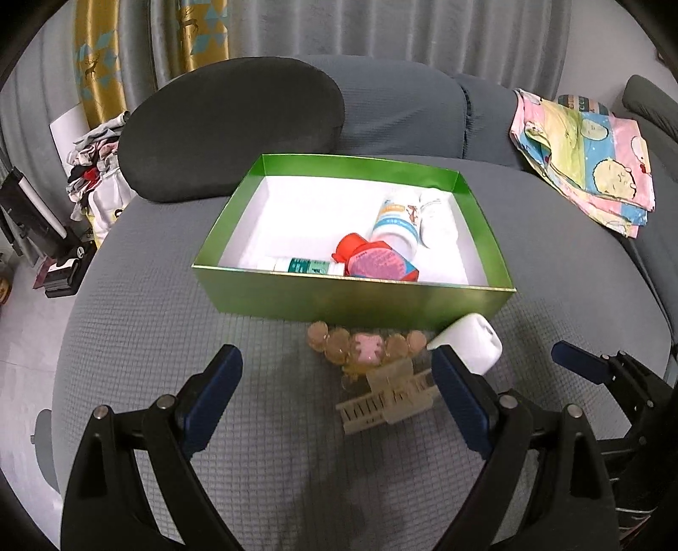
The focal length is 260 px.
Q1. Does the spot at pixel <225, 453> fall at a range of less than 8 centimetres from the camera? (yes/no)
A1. No.

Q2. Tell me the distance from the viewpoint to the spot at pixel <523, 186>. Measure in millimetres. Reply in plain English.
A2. From where the picture was taken, the spot at pixel <523, 186> is about 477 millimetres away.

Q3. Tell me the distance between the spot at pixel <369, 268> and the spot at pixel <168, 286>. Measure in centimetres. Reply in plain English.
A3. In the real scene, the spot at pixel <369, 268> and the spot at pixel <168, 286> are separated by 22.8 centimetres, point to point.

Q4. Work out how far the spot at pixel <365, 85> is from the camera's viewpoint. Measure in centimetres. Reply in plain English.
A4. From the viewpoint of this photo, the spot at pixel <365, 85> is 44.0 centimetres away.

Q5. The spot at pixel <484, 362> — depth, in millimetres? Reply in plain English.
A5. Relative to the camera, the spot at pixel <484, 362> sits at a depth of 175 millimetres.

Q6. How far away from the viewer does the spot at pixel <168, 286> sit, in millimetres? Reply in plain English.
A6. The spot at pixel <168, 286> is at a depth of 255 millimetres.

